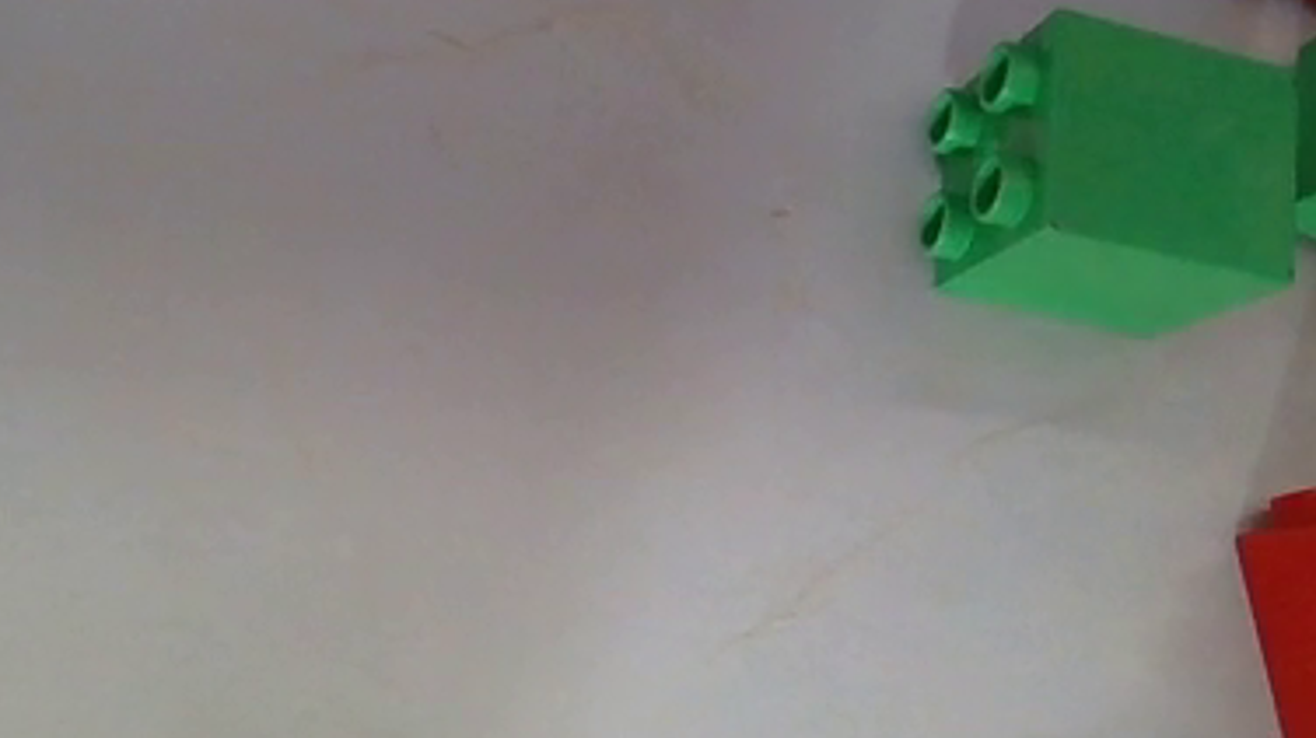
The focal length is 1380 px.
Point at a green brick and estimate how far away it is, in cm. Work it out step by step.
Location: (1114, 155)
Endpoints: (930, 136), (1289, 212)
Size in the image = sqrt((1289 - 930)^2 + (212 - 136)^2) = 367 px
True size ≈ 5.0 cm
Depth = focal length * true size / size in the image = 1380 * 5.0 / 367 = 18.8 cm
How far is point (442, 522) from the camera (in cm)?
18.0
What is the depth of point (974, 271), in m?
0.19
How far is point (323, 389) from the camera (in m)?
0.18
